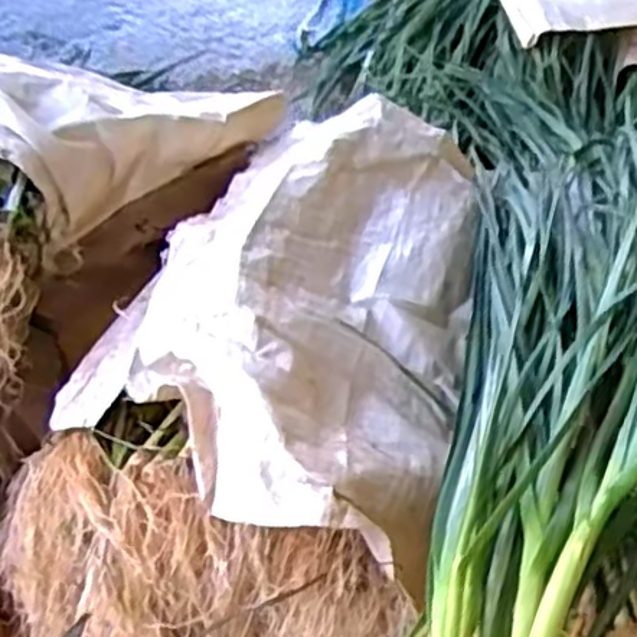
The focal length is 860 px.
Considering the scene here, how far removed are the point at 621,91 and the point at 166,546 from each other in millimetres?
862

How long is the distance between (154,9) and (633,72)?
102.0 centimetres

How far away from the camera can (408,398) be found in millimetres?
659

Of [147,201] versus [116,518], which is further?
[147,201]

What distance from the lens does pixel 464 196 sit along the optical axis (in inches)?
34.37

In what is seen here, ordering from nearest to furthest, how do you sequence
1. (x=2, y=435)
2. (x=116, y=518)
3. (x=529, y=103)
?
(x=116, y=518)
(x=2, y=435)
(x=529, y=103)

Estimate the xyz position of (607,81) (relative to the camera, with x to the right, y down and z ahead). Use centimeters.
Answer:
(37.5, -30.2, 113.5)

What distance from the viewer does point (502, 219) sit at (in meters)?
0.847

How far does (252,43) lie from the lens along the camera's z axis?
5.545 feet

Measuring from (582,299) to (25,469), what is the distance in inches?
18.57

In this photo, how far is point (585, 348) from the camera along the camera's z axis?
2.004 ft

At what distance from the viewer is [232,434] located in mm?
584

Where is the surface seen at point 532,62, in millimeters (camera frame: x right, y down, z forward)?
(280, -327, 1148)

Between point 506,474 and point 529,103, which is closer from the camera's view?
point 506,474

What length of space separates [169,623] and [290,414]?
7.32 inches

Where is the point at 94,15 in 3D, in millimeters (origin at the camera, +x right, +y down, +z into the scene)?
(-439, -589, 1792)

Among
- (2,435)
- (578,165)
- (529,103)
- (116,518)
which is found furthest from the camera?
(529,103)

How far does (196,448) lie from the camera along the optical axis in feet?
2.005

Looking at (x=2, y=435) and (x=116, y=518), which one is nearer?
(x=116, y=518)

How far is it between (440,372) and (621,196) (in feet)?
0.886

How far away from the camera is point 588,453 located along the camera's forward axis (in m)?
0.536

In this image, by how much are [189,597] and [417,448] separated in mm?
195

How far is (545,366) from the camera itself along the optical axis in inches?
23.99
